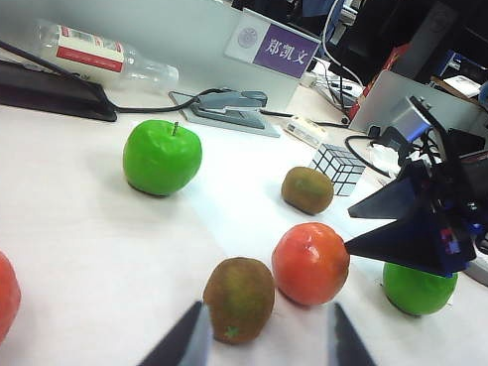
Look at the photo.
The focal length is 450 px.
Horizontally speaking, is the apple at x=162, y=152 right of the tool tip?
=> no
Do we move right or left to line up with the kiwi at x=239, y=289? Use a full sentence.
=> Compared with the jaws, the kiwi at x=239, y=289 is off to the left.
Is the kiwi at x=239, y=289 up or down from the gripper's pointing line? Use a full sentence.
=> In the tool frame, the vertical direction toward the kiwi at x=239, y=289 is down.
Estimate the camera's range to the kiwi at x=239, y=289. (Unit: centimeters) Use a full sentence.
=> From where the picture was taken, the kiwi at x=239, y=289 is about 35.5 centimetres away.
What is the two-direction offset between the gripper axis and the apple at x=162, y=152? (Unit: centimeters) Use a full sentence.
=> In the gripper's frame, pointing the fingers straight at the apple at x=162, y=152 calls for a shift of 14.4 centimetres left and 16.1 centimetres down.
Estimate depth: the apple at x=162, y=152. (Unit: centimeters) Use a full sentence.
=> The apple at x=162, y=152 sits 45.4 centimetres from the camera.
